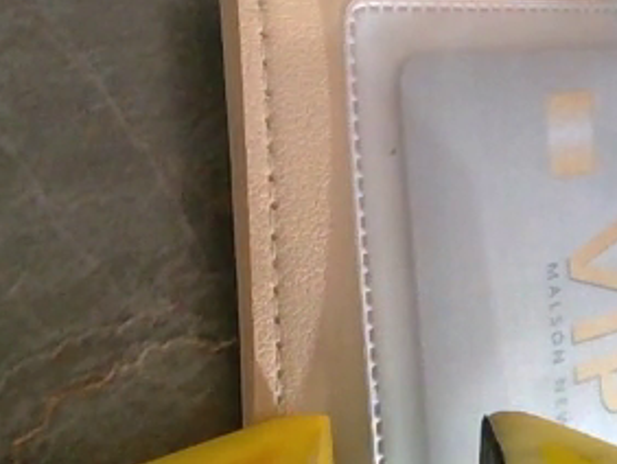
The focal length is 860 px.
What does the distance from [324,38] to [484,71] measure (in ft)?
0.073

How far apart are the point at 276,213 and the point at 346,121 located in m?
0.013

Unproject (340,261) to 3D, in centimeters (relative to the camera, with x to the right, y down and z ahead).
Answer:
(0.4, 0.3, 9.5)

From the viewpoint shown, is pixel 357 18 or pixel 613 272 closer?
pixel 357 18

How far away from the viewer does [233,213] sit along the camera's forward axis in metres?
0.094

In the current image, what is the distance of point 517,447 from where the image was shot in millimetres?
81

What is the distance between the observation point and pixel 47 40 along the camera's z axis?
0.278ft

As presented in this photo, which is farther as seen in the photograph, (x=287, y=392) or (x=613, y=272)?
(x=613, y=272)

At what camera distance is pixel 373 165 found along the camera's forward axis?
0.096 m

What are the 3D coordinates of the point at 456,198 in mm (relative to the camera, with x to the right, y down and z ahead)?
(17, -4, 100)

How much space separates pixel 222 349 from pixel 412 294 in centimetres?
2.2

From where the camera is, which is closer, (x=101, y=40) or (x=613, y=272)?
(x=101, y=40)

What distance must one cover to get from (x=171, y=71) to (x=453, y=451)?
5.5 centimetres

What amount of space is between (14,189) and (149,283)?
0.055 ft

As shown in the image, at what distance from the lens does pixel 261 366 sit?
0.092 metres

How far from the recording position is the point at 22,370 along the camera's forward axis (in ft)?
0.281

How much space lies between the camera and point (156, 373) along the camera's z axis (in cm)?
9.3

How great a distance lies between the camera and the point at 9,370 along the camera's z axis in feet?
0.279

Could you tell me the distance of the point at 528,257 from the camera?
10.7 cm

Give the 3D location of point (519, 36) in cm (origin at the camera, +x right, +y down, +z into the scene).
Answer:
(2.7, -2.5, 10.5)
